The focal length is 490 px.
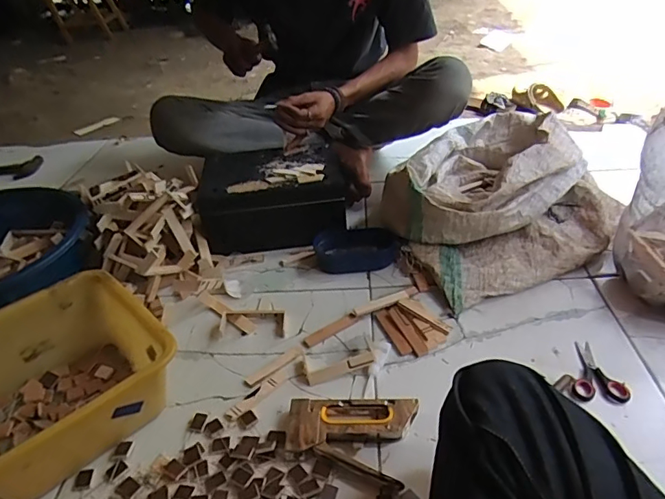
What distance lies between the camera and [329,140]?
1.157 m

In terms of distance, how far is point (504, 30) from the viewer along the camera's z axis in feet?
8.168

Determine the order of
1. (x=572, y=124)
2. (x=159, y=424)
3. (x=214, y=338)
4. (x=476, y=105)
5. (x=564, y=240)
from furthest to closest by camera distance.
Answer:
(x=476, y=105)
(x=572, y=124)
(x=564, y=240)
(x=214, y=338)
(x=159, y=424)

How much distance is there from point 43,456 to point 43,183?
40.75 inches

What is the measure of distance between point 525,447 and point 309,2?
1028mm

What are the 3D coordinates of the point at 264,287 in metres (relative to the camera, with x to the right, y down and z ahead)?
(-0.123, 0.069, 0.909)

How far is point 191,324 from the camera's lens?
33.42 inches

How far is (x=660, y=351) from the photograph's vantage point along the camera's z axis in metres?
0.718

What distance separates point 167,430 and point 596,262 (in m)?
0.766

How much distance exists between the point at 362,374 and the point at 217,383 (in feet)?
0.703

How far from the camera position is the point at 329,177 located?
95.3cm

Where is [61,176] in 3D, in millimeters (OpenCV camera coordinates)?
(-763, -205, 1430)

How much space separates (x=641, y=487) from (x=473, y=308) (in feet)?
1.370

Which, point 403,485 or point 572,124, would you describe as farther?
point 572,124

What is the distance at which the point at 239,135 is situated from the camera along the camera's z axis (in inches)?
43.93

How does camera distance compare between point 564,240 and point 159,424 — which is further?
point 564,240

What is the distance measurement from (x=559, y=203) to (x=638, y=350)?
0.310 m

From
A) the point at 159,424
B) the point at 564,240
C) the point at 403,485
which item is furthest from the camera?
the point at 564,240

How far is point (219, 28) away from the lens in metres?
1.145

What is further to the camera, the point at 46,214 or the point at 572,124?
the point at 572,124

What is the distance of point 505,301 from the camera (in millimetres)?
821

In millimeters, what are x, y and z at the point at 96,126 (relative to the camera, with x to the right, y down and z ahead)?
(-980, -514, 2109)

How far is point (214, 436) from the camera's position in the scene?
0.659 metres
